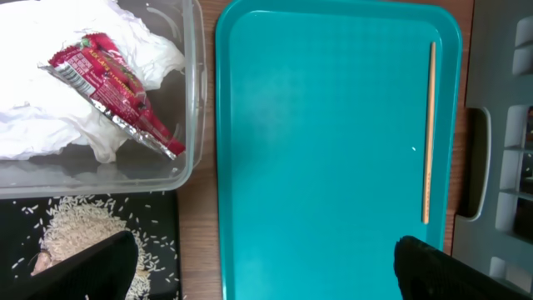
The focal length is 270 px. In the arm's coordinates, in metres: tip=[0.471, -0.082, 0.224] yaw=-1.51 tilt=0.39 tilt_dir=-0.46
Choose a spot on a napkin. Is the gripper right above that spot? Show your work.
Napkin: at (49, 117)
Going straight down, the gripper lands at: (227, 157)
Error right in the picture ≈ -0.170 m
Error up in the picture ≈ 0.044 m
Picture right, in the arm's axes = (cos(yaw), sin(yaw)) = (cos(-1.51), sin(-1.51)) = (0.061, -0.998)
Picture up, in the arm's axes = (-sin(yaw), cos(yaw)) = (0.998, 0.061)
Move = error right · picture right + error up · picture up = -0.170 · (0.061, -0.998) + 0.044 · (0.998, 0.061) = (0.034, 0.172) m
New position = tip + move = (0.471, -0.082) + (0.034, 0.172) = (0.505, 0.090) m
Length of the move = √(0.034² + 0.172²) = 0.175 m
Lined up (within 0.02 m)? 0.175 ≥ 0.02, so no
